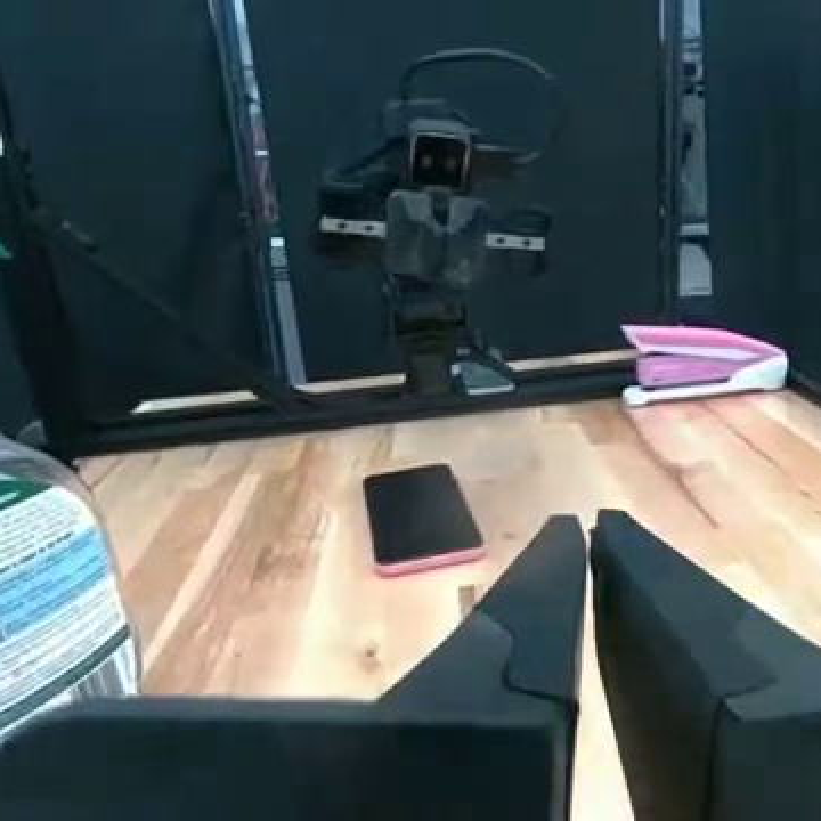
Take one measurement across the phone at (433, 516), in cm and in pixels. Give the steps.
Physical size ≈ 7.2 cm
Edges: (370, 528), (468, 510)
Size in the image = sqrt((468 - 370)^2 + (528 - 510)^2) = 100 px
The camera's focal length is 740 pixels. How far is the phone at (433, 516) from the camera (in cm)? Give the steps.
Distance = focal length * physical size / size in the image = 740 * 7.2 / 100 = 53.3 cm
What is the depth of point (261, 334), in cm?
145.9
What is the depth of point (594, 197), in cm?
131.9
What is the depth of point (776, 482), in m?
0.561
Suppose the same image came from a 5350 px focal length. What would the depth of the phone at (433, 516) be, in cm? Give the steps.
Distance = focal length * physical size / size in the image = 5350 * 7.2 / 100 = 385.2 cm
